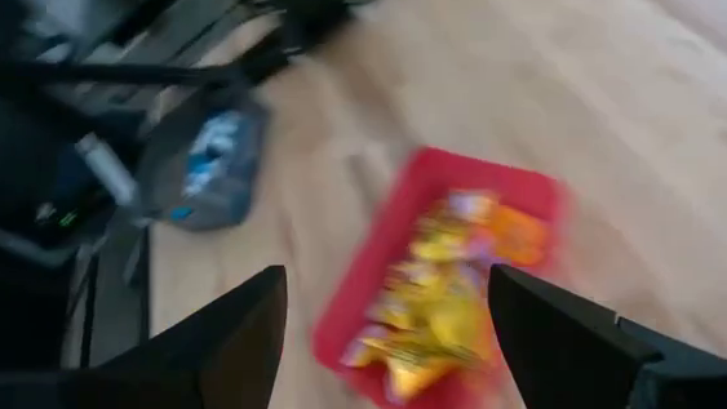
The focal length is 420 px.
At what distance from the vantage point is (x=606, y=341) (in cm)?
6.5

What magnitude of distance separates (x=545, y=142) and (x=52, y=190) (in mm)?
804

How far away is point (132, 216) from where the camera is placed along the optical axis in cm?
55.5

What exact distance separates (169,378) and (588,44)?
1.404 feet

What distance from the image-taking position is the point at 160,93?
2.429ft

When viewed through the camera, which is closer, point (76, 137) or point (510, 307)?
point (510, 307)

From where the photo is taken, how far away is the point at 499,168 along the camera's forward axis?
29.8cm

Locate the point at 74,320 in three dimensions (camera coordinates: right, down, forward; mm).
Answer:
(-1511, 607, 2120)

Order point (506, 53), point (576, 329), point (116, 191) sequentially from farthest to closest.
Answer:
point (116, 191), point (506, 53), point (576, 329)

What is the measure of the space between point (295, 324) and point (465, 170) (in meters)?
0.222

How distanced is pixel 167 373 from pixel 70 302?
2661mm

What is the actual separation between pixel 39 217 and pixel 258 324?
2.738 feet

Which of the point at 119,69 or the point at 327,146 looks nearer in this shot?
the point at 327,146

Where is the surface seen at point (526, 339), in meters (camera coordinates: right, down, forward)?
(0.034, 0.028, 0.087)

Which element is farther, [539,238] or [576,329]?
[539,238]

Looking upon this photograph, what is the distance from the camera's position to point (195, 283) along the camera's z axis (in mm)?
507

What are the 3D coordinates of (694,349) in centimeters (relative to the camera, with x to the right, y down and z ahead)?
(5.0, 2.2, 6.4)

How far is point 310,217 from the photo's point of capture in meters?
0.459

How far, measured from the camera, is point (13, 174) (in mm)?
685

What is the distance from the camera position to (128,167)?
64.0cm

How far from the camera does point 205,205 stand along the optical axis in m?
0.499

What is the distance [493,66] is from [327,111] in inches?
7.91

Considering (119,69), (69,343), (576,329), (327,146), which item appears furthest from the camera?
(69,343)
